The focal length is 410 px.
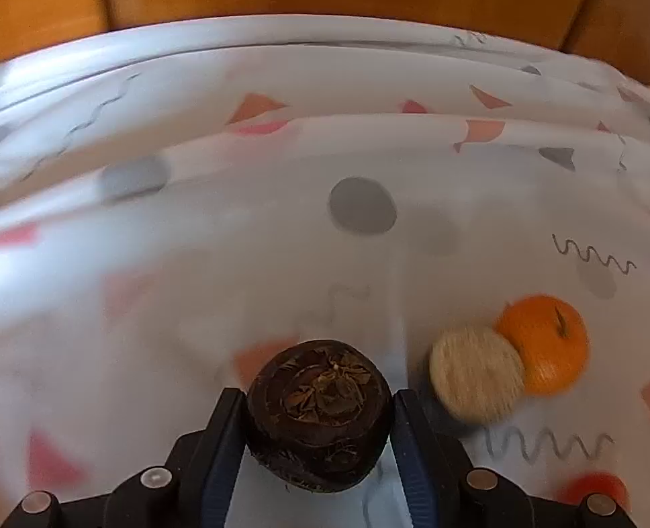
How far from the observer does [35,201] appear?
0.139m

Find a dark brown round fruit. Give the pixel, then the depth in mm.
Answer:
(318, 414), 102 mm

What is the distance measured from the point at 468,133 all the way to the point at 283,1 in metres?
0.157

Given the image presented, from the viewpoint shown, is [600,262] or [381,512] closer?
[381,512]

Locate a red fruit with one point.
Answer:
(593, 489)

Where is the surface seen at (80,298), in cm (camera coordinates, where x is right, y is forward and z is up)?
(-9.2, 13.6, -1.2)

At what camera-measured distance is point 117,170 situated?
14.7cm

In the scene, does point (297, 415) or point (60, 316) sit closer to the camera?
point (297, 415)

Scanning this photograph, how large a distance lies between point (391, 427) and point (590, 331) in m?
0.128

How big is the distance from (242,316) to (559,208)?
182mm

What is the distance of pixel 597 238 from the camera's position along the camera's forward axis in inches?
8.10

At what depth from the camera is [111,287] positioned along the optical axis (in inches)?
5.55

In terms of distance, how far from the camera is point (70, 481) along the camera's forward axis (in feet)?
0.331

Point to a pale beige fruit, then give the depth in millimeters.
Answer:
[476, 373], 123 millimeters

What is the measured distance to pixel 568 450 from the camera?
135 mm

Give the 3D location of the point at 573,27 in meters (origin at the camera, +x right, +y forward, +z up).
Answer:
(0.235, 0.293, 0.229)

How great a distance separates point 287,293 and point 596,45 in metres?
0.408

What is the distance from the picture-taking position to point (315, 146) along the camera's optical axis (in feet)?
0.569

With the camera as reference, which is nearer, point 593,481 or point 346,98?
point 593,481

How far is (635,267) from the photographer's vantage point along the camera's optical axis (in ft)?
0.657
